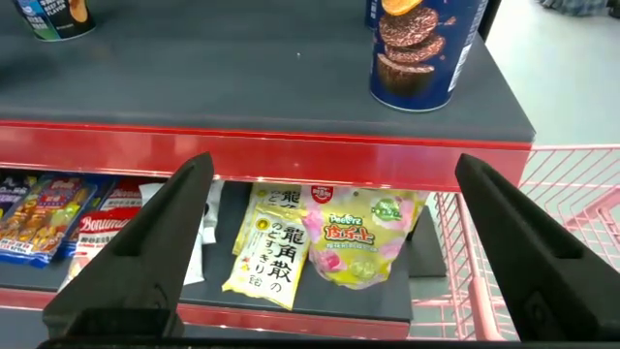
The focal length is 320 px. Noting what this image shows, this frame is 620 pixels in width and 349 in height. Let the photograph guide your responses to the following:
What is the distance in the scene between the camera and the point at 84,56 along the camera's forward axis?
0.316m

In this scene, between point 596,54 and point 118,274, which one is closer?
point 118,274

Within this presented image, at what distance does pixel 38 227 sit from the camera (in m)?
0.649

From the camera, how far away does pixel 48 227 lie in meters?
0.647

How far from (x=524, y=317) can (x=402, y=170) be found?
0.156 meters

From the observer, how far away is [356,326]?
21.91 inches

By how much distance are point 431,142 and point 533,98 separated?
2245mm

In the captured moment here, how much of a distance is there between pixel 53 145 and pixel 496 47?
2778 mm

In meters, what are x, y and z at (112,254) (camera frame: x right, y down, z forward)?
(-0.047, 0.019, 0.077)

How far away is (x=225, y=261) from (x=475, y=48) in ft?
1.747

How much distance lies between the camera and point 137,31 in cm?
35.6

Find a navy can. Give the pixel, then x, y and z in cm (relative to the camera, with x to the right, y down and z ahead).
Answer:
(420, 53), at (7.3, -7.8, 20.4)

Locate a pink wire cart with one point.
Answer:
(599, 209)

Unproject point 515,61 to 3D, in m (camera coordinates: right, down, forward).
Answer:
(1.476, -0.807, 2.231)

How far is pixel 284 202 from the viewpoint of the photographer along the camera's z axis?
26.69 inches

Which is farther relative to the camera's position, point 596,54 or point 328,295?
point 596,54

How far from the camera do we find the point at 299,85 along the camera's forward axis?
26.4 cm

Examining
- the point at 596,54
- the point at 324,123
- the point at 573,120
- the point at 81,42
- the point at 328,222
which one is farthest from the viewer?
the point at 596,54

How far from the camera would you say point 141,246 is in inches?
3.16
